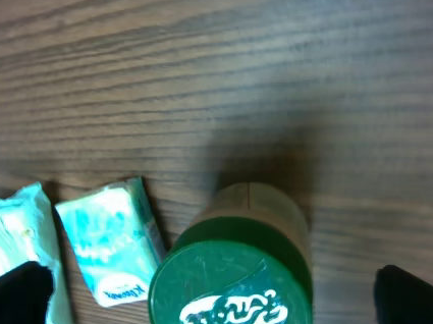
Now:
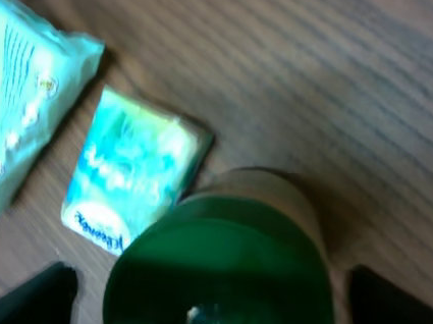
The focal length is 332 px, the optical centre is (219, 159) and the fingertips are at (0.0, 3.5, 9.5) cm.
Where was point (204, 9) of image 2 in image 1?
[75, 111]
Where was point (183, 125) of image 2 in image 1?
[112, 188]
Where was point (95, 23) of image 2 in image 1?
[29, 173]
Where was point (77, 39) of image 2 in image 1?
[21, 192]
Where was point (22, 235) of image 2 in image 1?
out of view
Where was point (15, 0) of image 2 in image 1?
out of view
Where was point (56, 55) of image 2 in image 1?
[16, 211]
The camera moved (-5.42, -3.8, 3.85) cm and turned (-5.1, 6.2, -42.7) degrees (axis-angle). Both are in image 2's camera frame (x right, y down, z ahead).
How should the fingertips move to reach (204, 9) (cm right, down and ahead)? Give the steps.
In image 1: (75, 111)
Lens distortion: small
Corrected for the turn = (75, 111) rotated by (5.1, -6.2, 42.7) degrees = (117, -26)
Disparity in x = 117 - 204 = -87 px
Pixels from centre = 117 - 219 = -102 px
Depth = (focal length * move right - pixels from centre * move ahead) / disparity = (332 * (-5.42) - (-102) * 3.85) / (-87) = (-1799.44 - (-392.7)) / (-87) = -1406.74 / (-87) = 16.2 cm
Right of the camera = (x - centre x) * depth / focal length = (204 - 219) * 16.2 / 332 = -0.7 cm
Down from the camera = (y - centre y) * depth / focal length = (9 - 159) * 16.2 / 332 = -7.3 cm
From the fingertips = (right, down, depth) - fingertips = (-0.7, -7.3, 16.2) - (0.0, 3.5, 9.5) = (-0.7, -10.8, 6.7) cm
Between the fingers? no
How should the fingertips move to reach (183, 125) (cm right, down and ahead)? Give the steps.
In image 1: (112, 188)
Lens distortion: small
Corrected for the turn = (112, 188) rotated by (5.1, -6.2, 42.7) degrees = (93, 64)
Disparity in x = 93 - 183 = -90 px
Pixels from centre = 93 - 219 = -126 px
Depth = (focal length * move right - pixels from centre * move ahead) / disparity = (332 * (-5.42) - (-126) * 3.85) / (-90) = (-1799.44 - (-485.1)) / (-90) = -1314.34 / (-90) = 14.6 cm
Right of the camera = (x - centre x) * depth / focal length = (183 - 219) * 14.6 / 332 = -1.6 cm
Down from the camera = (y - centre y) * depth / focal length = (125 - 159) * 14.6 / 332 = -1.5 cm
From the fingertips = (right, down, depth) - fingertips = (-1.6, -1.5, 14.6) - (0.0, 3.5, 9.5) = (-1.6, -5.0, 5.1) cm
Between the fingers? no
